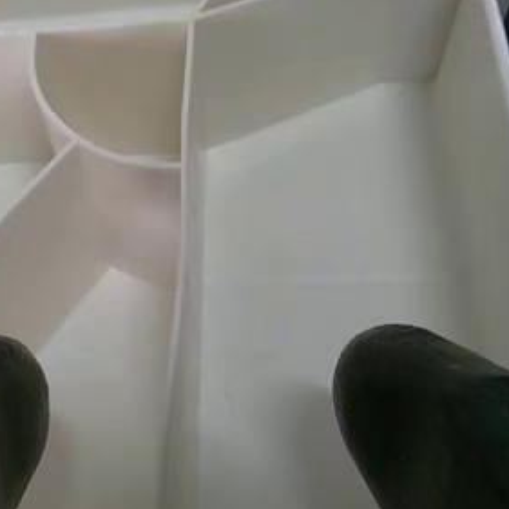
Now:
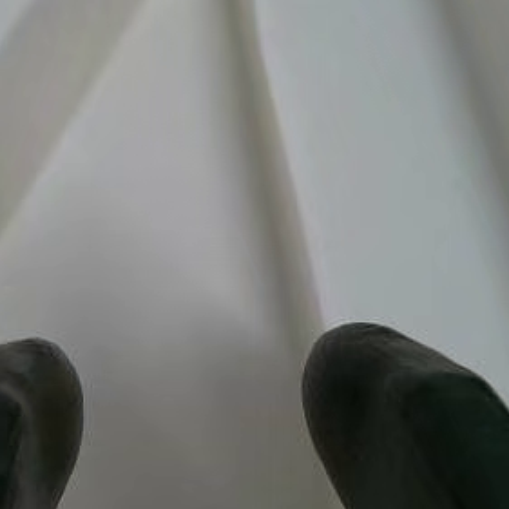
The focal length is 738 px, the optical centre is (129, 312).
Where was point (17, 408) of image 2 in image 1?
on the gripper
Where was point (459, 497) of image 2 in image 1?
on the gripper
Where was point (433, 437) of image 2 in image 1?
on the gripper
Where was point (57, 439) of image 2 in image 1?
on the gripper
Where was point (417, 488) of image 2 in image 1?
on the gripper
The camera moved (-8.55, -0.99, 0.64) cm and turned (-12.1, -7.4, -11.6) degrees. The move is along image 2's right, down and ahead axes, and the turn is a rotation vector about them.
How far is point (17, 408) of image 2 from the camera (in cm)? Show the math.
Match in image 1: it moves with the camera, so can't triangulate
Depth ≈ 7.5 cm
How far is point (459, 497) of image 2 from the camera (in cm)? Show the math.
Match in image 1: it moves with the camera, so can't triangulate
Depth ≈ 6.3 cm
